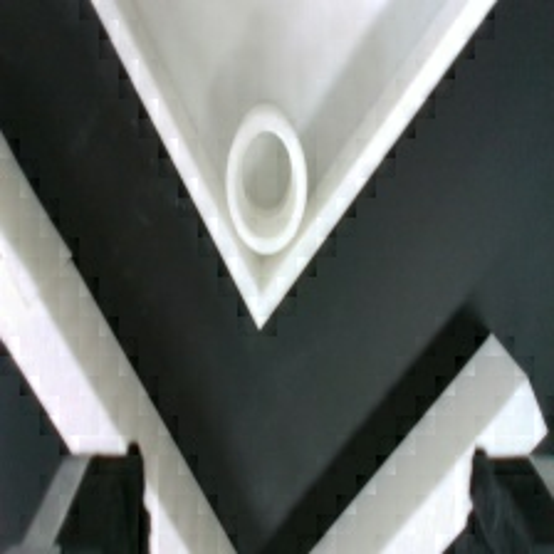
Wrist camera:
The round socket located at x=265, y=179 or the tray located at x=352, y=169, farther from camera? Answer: round socket
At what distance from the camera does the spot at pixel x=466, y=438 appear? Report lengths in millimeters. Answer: 184
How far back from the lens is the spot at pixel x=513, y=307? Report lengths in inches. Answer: 7.8
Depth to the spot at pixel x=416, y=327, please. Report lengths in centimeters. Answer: 19.8
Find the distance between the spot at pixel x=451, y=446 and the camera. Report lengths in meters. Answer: 0.188
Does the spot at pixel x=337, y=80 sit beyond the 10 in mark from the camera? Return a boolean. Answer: false
